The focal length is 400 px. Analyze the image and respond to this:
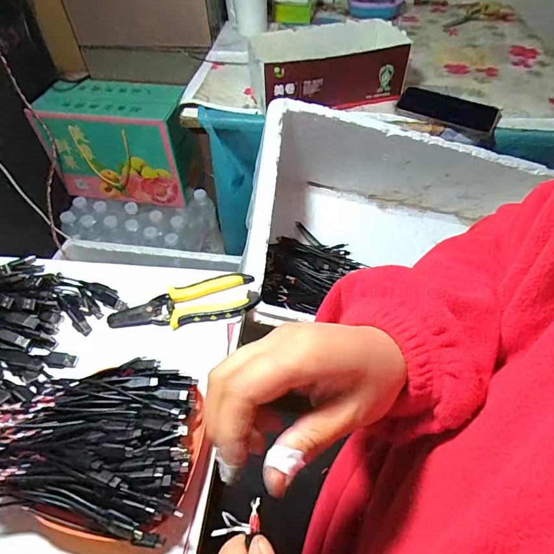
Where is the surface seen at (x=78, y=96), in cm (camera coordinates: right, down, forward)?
(-44.0, -40.0, 88.8)

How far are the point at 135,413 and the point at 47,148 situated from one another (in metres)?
0.820

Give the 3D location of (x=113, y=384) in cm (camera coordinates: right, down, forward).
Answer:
(-14.6, 9.6, 35.9)

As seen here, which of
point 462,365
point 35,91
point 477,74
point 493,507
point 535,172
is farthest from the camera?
point 35,91

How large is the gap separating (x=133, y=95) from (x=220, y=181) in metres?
0.315

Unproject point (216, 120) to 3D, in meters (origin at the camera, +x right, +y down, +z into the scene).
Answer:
(-0.106, -0.274, 0.700)

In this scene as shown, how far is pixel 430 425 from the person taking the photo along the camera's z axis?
0.827 feet

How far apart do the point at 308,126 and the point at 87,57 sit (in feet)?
1.993

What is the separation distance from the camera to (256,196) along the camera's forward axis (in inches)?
23.10

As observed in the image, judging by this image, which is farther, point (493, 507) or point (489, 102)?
point (489, 102)

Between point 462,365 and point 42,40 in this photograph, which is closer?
point 462,365

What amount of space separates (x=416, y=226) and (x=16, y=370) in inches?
28.65

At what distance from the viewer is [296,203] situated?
816mm

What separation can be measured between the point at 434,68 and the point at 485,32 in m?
0.241

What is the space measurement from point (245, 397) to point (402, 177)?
0.628 metres

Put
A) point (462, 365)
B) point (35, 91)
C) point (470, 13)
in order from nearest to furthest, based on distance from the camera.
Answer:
1. point (462, 365)
2. point (35, 91)
3. point (470, 13)

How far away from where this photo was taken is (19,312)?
442mm

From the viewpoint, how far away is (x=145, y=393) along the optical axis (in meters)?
0.356

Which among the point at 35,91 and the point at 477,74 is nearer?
the point at 477,74

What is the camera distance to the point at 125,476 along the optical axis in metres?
0.303

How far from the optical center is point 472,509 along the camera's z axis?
0.203m

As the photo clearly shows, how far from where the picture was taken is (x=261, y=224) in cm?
55.1

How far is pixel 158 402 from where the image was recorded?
347mm
